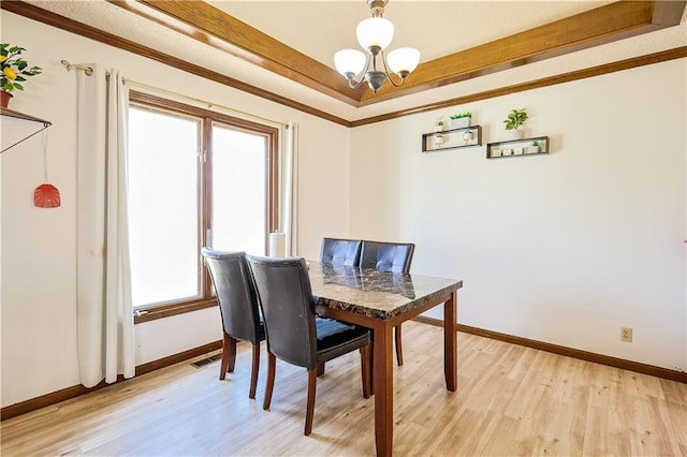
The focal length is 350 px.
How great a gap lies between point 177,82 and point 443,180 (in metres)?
2.67

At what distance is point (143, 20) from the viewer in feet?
7.24

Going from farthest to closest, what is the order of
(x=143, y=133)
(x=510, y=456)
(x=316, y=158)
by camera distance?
(x=316, y=158) > (x=143, y=133) > (x=510, y=456)

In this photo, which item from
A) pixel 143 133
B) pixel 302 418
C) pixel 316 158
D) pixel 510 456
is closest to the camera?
pixel 510 456

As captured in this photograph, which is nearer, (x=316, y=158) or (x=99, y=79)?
(x=99, y=79)

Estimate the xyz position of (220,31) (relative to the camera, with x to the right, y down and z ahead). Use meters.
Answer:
(-0.86, -1.37, 2.43)

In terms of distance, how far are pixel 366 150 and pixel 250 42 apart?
81.6 inches

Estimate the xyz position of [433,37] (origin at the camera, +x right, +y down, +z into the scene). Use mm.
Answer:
(697, -1491, 2711)

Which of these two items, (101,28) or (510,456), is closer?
(510,456)

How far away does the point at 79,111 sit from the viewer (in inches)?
89.0

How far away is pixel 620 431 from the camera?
196 centimetres

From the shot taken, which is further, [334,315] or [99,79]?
[99,79]

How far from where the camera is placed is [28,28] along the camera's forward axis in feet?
6.82

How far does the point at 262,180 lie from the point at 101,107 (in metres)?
1.52

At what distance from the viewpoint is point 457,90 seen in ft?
11.1

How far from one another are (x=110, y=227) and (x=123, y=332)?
0.72 meters

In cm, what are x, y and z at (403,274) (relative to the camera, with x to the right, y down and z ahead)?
(44, 34, 258)

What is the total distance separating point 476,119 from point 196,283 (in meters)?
3.08

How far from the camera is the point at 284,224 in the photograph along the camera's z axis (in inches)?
141

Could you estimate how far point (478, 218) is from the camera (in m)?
3.52

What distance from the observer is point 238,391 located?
2373 millimetres

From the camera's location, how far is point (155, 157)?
274 centimetres

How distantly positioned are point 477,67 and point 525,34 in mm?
388
